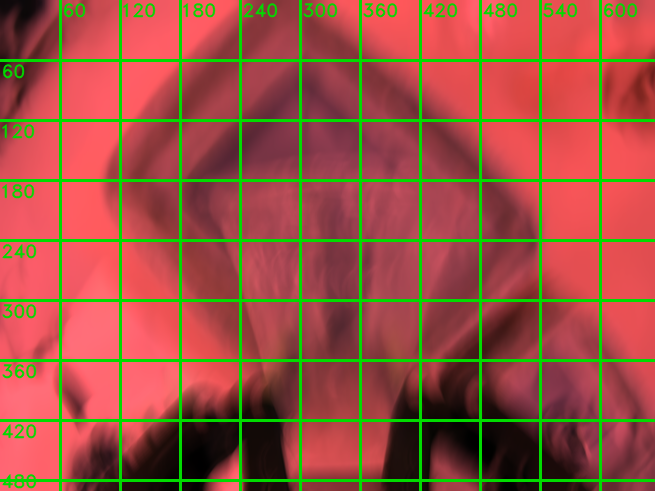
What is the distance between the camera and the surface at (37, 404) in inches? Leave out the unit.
10.8
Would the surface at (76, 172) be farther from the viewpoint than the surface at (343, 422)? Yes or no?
Yes
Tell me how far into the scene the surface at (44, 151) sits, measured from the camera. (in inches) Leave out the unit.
51.3
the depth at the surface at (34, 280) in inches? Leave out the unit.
52.2
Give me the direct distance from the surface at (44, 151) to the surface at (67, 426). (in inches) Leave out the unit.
61.3
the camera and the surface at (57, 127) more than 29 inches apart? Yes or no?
Yes
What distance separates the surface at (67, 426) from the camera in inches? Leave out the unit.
11.6
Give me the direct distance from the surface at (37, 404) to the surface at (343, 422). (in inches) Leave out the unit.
14.1
